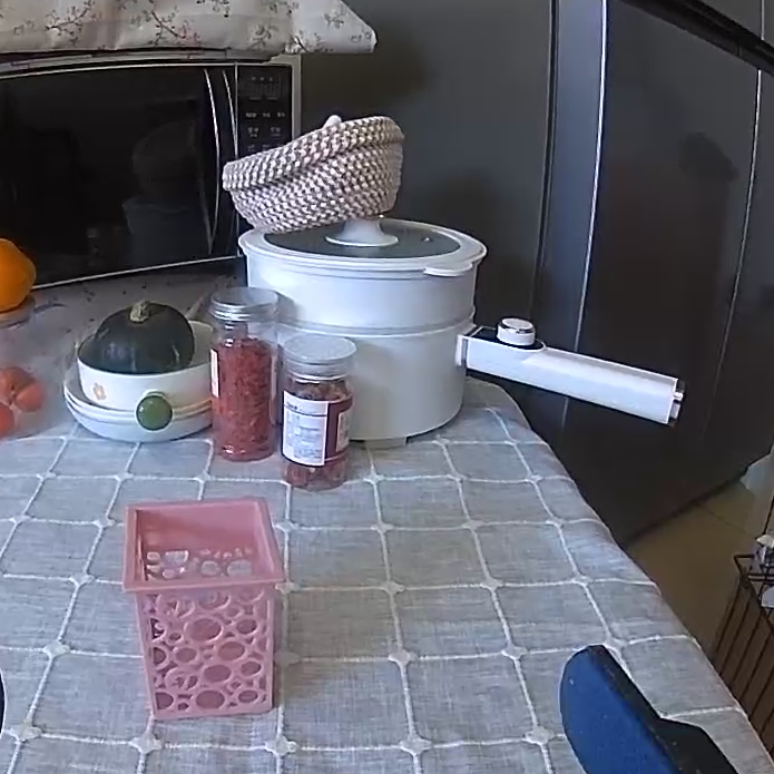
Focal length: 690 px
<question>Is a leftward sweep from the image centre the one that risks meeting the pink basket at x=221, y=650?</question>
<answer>yes</answer>
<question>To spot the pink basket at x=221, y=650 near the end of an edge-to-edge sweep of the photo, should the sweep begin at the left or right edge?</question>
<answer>right</answer>
